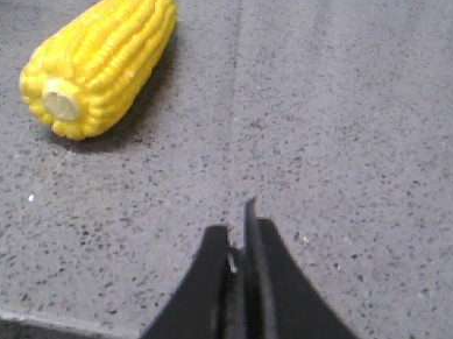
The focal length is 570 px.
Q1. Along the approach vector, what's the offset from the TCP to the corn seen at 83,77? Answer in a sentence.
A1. The corn seen at 83,77 lies ahead of the gripper tips, along the gripper axis, by 5.9 inches.

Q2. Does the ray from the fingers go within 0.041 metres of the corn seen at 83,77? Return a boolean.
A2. false

